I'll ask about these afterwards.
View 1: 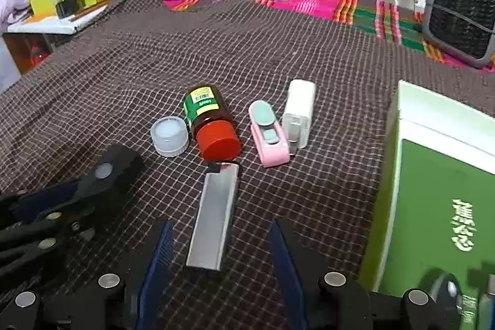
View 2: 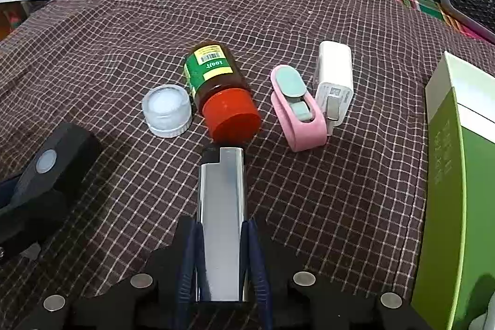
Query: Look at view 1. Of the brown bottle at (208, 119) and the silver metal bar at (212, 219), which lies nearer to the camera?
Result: The silver metal bar
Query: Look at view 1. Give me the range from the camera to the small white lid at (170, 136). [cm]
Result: 20.2 cm
